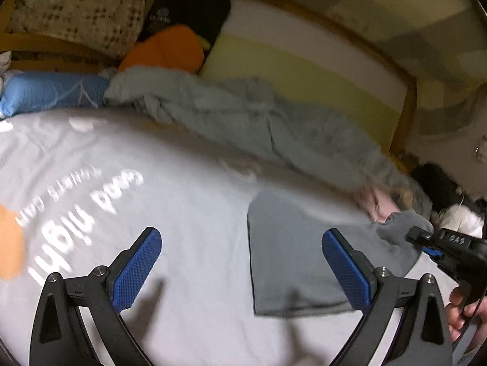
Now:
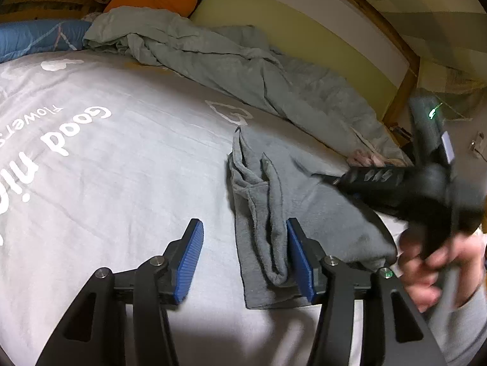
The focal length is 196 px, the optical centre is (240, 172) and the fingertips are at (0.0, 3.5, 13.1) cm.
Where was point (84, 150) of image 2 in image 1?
[128, 208]
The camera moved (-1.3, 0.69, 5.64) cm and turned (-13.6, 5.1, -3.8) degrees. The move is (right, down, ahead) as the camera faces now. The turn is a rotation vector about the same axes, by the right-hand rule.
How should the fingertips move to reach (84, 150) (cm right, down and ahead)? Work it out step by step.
Same point in image 1: (128, 208)
Lens distortion: too large to triangulate
Depth ≈ 12.2 cm
Right of the camera ≈ -12.8 cm
Down from the camera ≈ -1.8 cm
From the fingertips = (right, down, depth) - fingertips = (-12.8, -1.8, 12.2) - (0.0, 3.5, 13.1) = (-12.8, -5.3, -0.9) cm
If I closed now, would that point be between the fingertips? no
